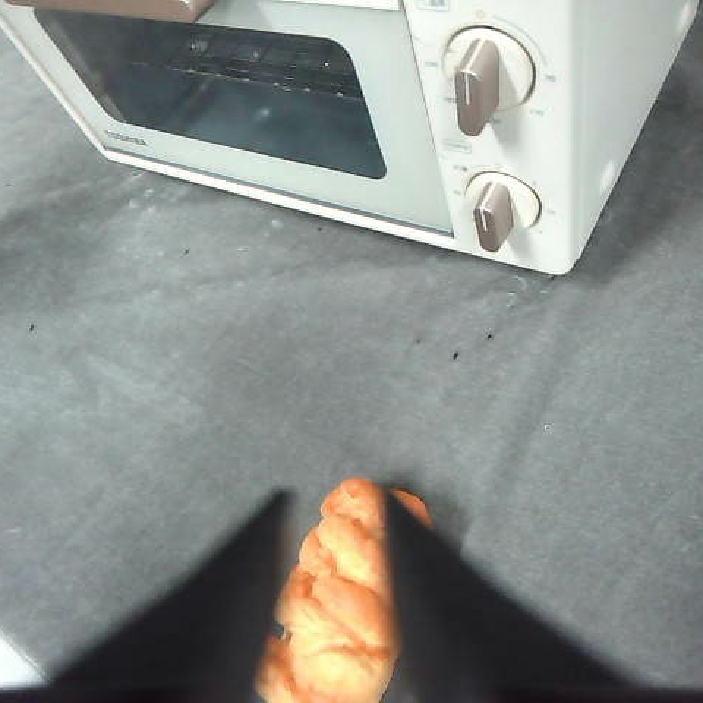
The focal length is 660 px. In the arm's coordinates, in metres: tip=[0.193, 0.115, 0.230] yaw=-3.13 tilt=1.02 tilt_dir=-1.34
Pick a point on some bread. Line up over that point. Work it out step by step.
Bread: pixel (334, 601)
Spot straight below the gripper: (486, 683)
Gap right in the picture ≈ -0.056 m
Gap up in the picture ≈ 0.028 m
Picture right, in the arm's axes = (cos(yaw), sin(yaw)) = (cos(-3.13), sin(-3.13)) = (-1.000, -0.012)
Picture up, in the arm's axes = (-sin(yaw), cos(yaw)) = (0.012, -1.000)
Move = gap right * picture right + gap up * picture up = -0.056 * (-1.000, -0.012) + 0.028 * (0.012, -1.000) = (0.056, -0.027) m
Goal = tip + move = (0.193, 0.115) + (0.056, -0.027) = (0.249, 0.088) m
Length of the move = sqrt(0.056^2 + (-0.027)^2) = 0.062 m
Lined up before the move (within 0.02 m)? 0.062 >= 0.02, so no
